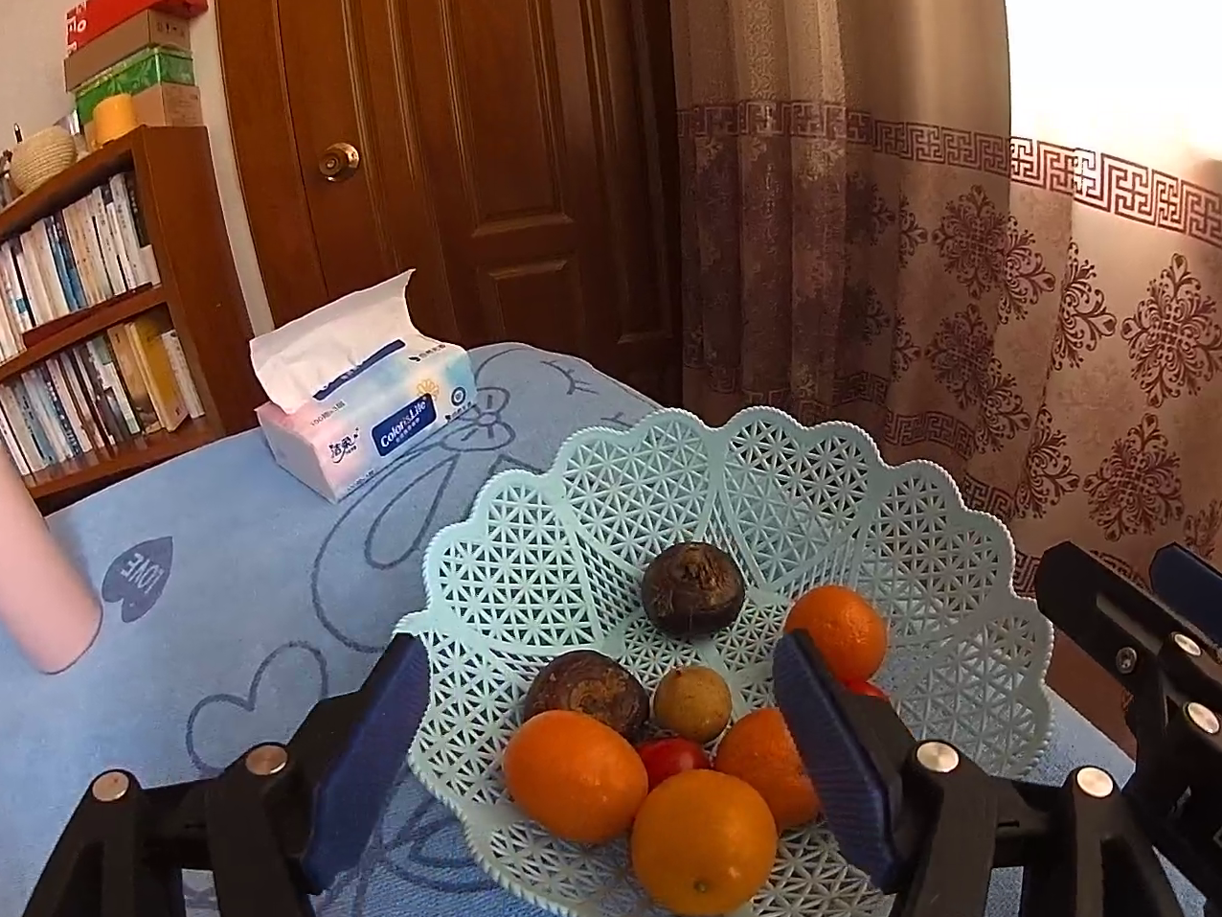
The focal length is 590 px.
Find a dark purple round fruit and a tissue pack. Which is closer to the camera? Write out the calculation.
Dark purple round fruit: at (694, 585), depth ≈ 22.1 cm
Tissue pack: at (354, 386), depth ≈ 33.6 cm
Compare the depths: 22.1 < 33.6
Closer to the camera: dark purple round fruit
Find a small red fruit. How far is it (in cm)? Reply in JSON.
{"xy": [667, 758], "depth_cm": 16.3}
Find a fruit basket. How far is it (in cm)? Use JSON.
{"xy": [535, 577], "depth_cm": 23.7}
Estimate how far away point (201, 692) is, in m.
0.21
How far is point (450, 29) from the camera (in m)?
0.78
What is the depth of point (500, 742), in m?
0.18
